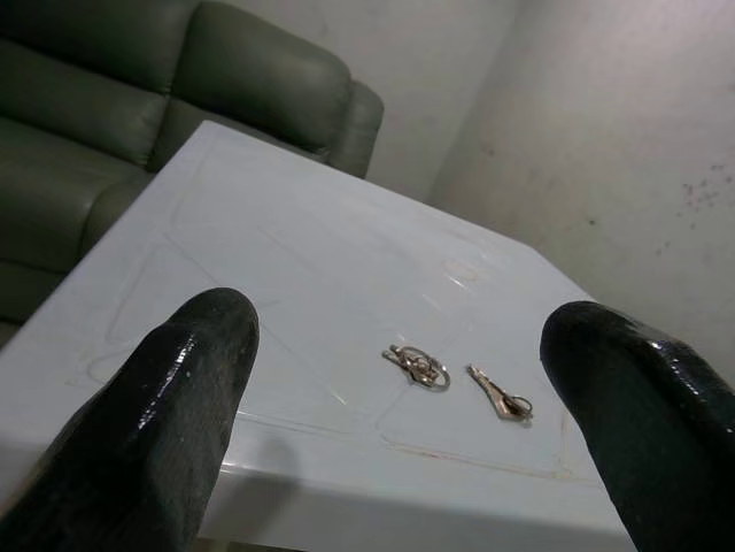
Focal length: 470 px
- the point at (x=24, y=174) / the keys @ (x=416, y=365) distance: 999 mm.
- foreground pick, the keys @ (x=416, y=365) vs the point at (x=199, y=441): The point at (x=199, y=441).
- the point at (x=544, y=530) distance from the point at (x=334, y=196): 559 mm.
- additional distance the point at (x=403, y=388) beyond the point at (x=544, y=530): 58 mm.
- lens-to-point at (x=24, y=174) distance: 938 mm.
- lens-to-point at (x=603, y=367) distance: 82 mm.
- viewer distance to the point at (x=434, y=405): 295 mm.
